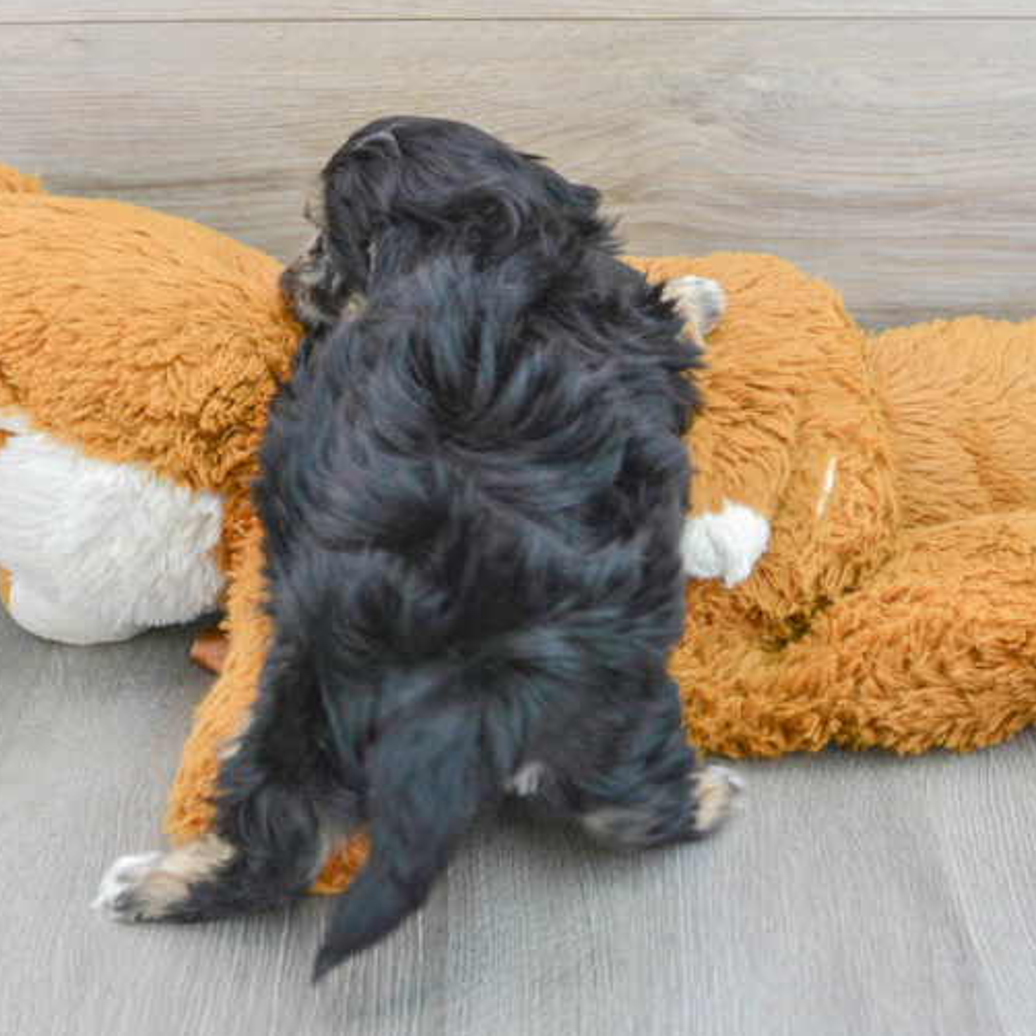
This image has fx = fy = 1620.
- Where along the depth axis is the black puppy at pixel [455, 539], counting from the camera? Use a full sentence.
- Relative to the camera, the black puppy at pixel [455, 539] sits at a depth of 52.8 cm.
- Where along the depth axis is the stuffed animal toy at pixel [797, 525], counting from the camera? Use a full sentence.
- Relative to the camera, the stuffed animal toy at pixel [797, 525] sits at a depth of 63.4 cm.
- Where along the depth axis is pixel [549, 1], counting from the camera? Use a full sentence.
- Relative to the camera, pixel [549, 1] sits at a depth of 73.1 cm.
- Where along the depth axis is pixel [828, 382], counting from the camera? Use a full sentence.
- Relative to the camera, pixel [828, 382] sits at a depth of 65.0 cm.
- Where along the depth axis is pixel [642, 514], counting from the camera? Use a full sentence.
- Relative to the camera, pixel [642, 514] sits at a depth of 56.2 cm.
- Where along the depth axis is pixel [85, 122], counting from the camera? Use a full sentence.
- Relative to the camera, pixel [85, 122] sits at a depth of 74.9 cm.
